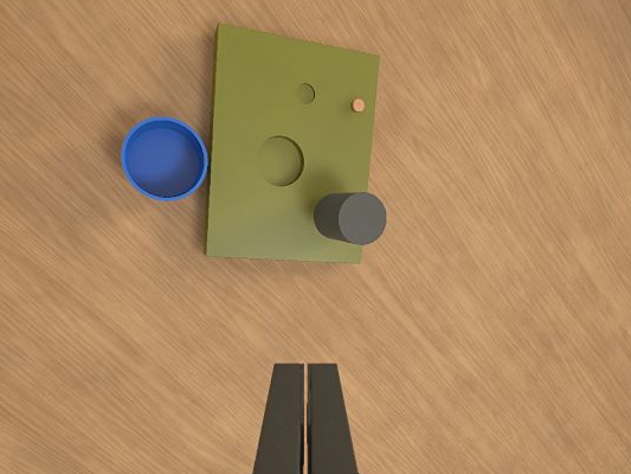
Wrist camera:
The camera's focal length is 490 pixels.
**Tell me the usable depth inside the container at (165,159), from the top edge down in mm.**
42

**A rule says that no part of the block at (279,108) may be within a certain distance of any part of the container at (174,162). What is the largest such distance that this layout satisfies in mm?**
5

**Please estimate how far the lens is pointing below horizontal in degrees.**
71

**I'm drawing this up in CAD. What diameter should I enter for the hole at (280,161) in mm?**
44

